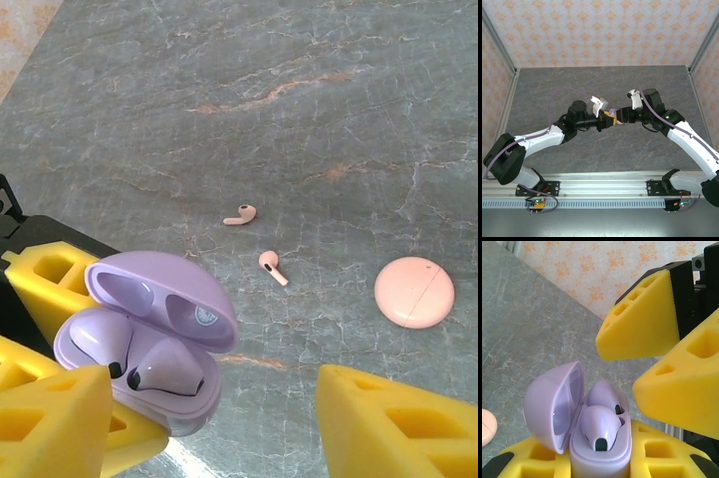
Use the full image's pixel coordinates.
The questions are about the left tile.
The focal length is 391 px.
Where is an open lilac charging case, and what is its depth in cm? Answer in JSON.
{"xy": [150, 338], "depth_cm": 11.0}
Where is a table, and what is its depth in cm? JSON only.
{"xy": [367, 110], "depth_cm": 34.2}
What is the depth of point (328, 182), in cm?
33.5
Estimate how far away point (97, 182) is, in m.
0.46
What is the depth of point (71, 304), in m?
0.12
